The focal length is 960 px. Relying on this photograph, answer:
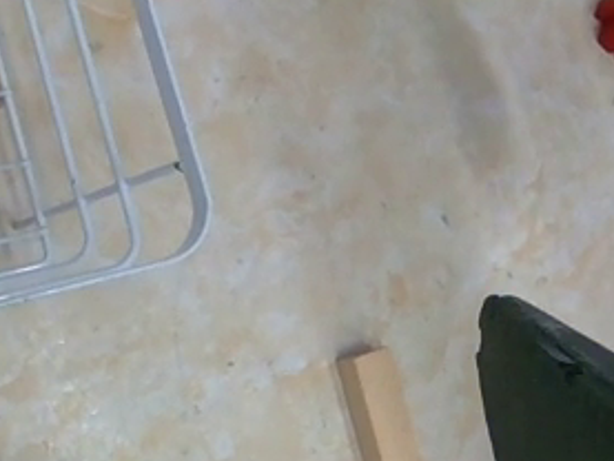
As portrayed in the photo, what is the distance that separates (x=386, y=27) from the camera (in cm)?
55.4

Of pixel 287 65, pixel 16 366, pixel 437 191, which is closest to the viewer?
pixel 16 366

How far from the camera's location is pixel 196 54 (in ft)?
1.545

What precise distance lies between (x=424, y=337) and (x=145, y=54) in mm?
211

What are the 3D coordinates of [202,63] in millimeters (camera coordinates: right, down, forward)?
(-53, -83, 472)

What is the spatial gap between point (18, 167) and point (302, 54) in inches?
7.08

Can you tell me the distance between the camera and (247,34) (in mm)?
493

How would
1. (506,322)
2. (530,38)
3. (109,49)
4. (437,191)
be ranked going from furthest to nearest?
(530,38) > (437,191) > (109,49) > (506,322)

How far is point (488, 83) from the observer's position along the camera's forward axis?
23.46 inches

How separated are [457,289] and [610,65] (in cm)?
22.8

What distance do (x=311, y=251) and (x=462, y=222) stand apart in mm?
111

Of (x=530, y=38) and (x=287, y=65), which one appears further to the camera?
(x=530, y=38)

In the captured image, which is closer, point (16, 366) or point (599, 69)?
point (16, 366)

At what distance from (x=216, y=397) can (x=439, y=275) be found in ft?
0.525

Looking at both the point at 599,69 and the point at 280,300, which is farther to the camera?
the point at 599,69

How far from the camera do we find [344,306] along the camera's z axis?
49.7cm

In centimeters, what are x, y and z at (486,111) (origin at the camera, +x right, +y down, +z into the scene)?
(10.6, -7.2, 59.0)

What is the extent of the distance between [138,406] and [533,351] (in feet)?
1.028

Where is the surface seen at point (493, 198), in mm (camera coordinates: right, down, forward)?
(108, -19, 579)

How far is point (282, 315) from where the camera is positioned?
47.3 centimetres

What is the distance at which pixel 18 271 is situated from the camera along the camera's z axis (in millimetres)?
372

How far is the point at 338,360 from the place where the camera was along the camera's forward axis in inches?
19.19

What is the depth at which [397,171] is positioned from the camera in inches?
21.16
